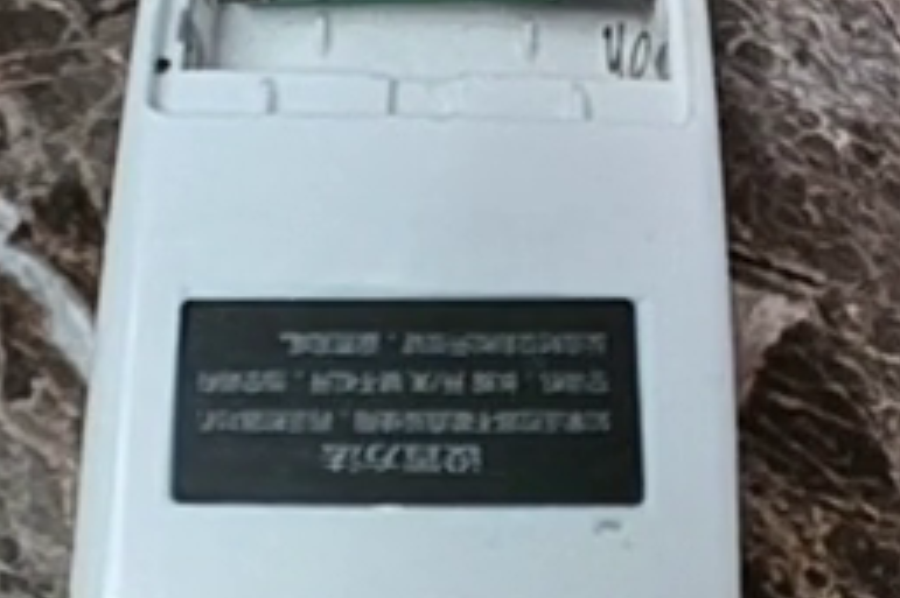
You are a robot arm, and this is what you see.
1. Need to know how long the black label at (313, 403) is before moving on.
About 0.037 m
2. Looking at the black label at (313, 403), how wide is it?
About 0.016 m
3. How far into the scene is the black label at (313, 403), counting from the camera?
About 0.095 m
